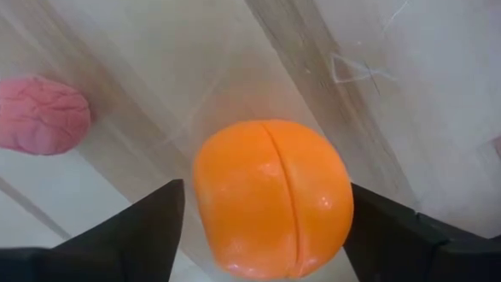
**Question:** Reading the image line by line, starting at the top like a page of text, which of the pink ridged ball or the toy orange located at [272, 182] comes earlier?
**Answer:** The pink ridged ball

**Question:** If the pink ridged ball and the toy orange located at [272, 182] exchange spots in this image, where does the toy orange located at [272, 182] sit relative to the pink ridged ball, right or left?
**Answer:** Left

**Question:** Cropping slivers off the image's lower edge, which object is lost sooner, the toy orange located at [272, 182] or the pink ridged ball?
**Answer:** The toy orange

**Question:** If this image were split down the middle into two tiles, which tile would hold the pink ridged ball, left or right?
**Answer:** Left

